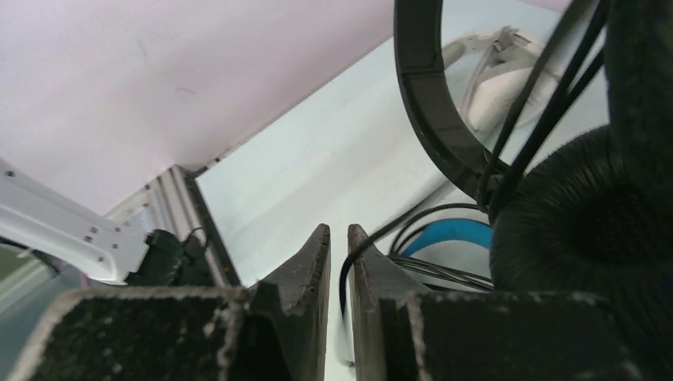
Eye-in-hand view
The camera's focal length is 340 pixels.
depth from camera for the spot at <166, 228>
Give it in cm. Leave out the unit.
62.4
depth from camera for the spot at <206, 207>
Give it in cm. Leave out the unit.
62.5
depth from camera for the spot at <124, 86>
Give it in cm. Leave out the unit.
58.2
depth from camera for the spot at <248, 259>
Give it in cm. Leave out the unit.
53.0
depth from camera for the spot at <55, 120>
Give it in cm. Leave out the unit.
56.0
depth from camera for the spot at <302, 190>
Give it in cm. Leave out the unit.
56.7
